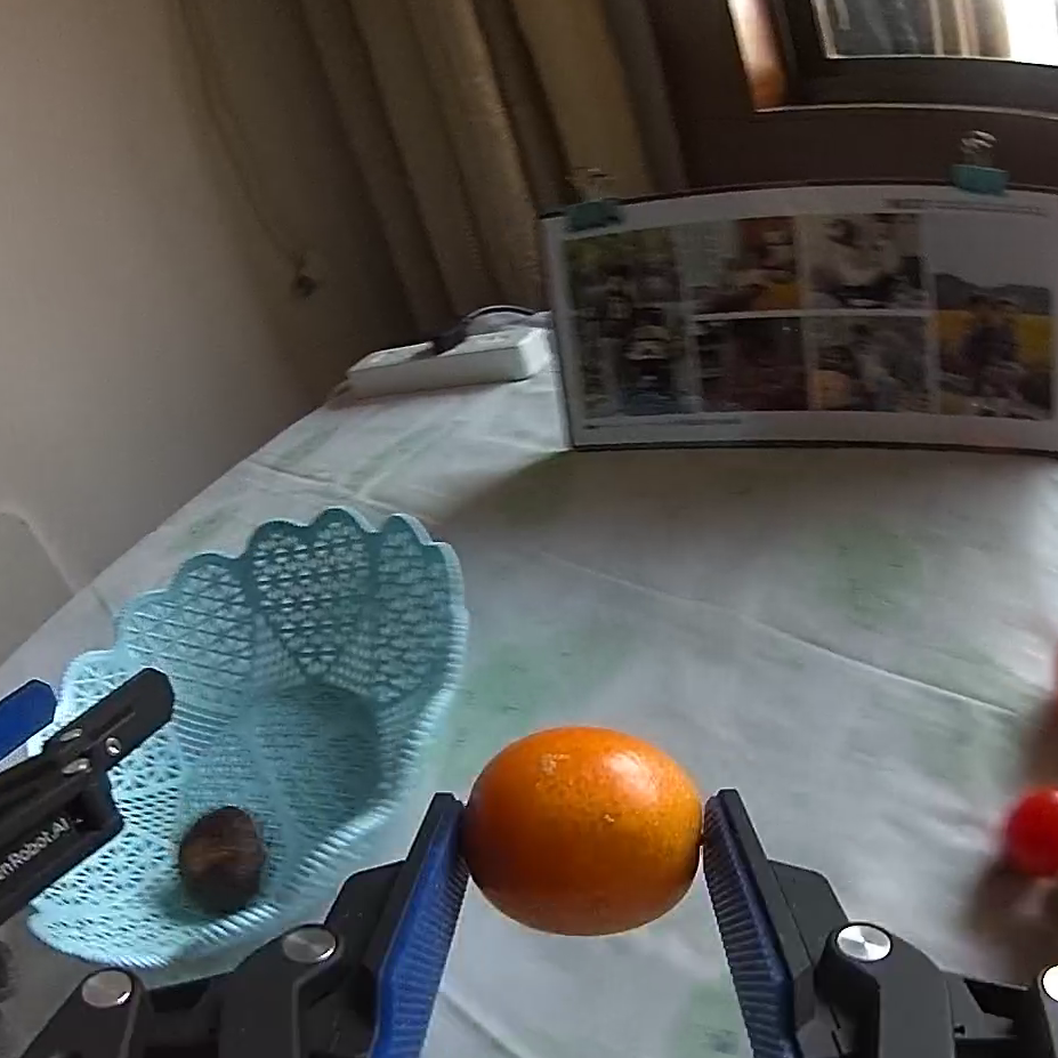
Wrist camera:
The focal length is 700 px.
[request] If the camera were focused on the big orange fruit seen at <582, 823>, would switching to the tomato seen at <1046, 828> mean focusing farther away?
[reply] yes
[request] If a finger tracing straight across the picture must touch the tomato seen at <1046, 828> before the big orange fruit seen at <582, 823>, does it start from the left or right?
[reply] right
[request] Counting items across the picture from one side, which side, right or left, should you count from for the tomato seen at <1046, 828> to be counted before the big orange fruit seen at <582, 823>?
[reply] right
